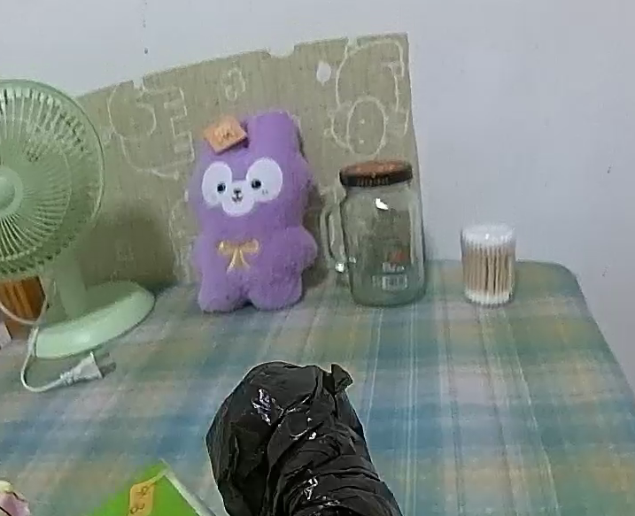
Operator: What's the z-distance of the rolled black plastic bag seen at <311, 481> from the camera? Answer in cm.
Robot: 10.7
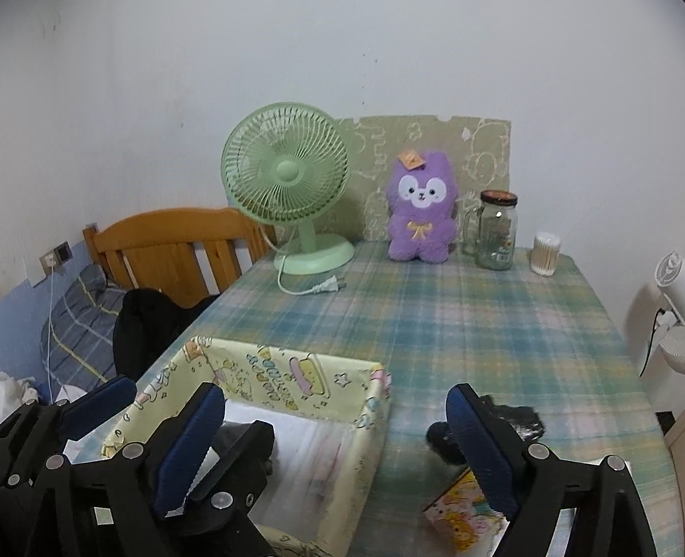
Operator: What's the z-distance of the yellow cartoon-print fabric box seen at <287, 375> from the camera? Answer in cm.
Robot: 25.9
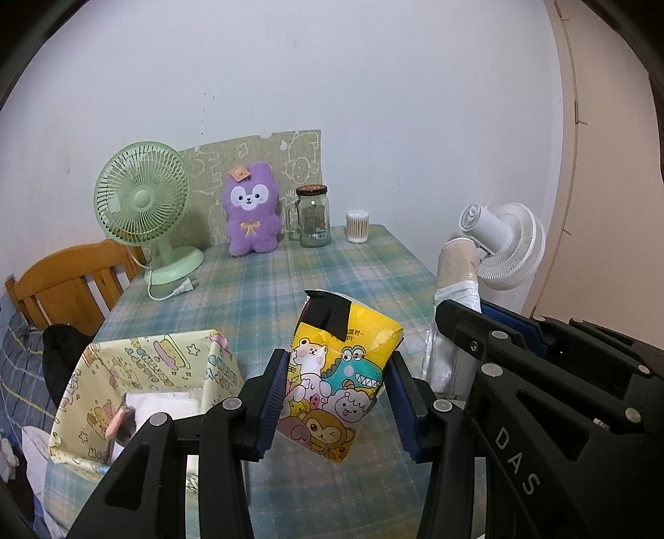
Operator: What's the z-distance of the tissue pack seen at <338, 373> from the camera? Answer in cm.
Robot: 10.5
